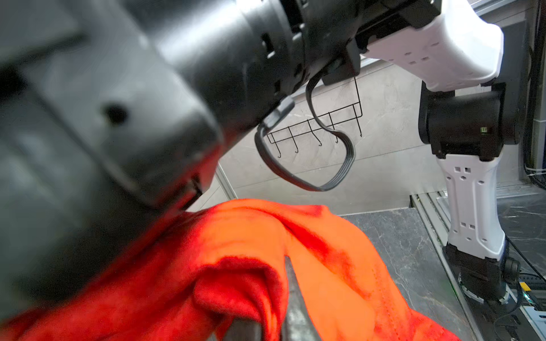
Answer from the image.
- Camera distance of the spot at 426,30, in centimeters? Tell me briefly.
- Looking through the camera, the spot at 426,30 is about 14.1 cm away.
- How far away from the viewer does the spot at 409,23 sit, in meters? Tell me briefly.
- The estimated depth of the spot at 409,23 from the camera is 0.132 m.
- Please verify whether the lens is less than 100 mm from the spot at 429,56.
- nope
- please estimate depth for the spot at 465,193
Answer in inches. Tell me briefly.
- The z-distance from the camera to the spot at 465,193 is 10.6 in.
